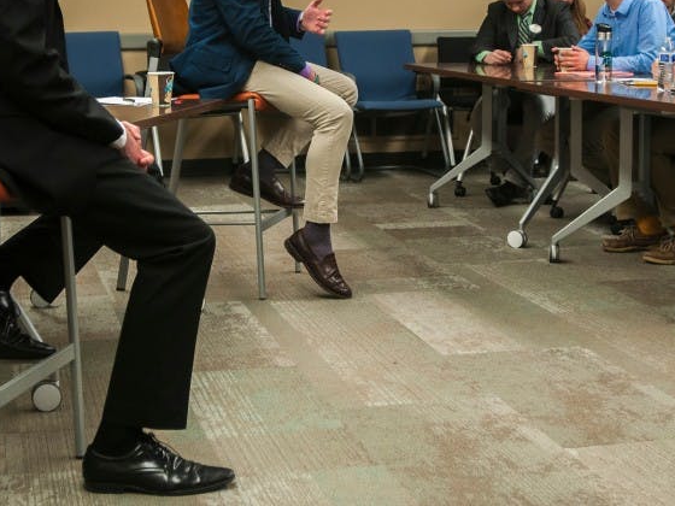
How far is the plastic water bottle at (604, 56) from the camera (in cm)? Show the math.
Edge pixels: (604, 24), (604, 80)
Real size ≈ 23.5 cm
Apparent size = 80 - 24 = 56 px
Focal length ≈ 1150 px
Distance = focal length × real size / apparent size = 1150 × 23.5 / 56 = 482.6 cm
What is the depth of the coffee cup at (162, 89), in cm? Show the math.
Edge pixels: (160, 70), (160, 107)
Real size ≈ 11.3 cm
Apparent size = 107 - 70 = 37 px
Distance = focal length × real size / apparent size = 1150 × 11.3 / 37 = 351.2 cm
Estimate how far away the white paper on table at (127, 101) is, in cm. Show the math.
Edge pixels: (97, 101), (151, 101)
Real size ≈ 16.6 cm
Apparent size = 151 - 97 = 54 px
Distance = focal length × real size / apparent size = 1150 × 16.6 / 54 = 353.5 cm
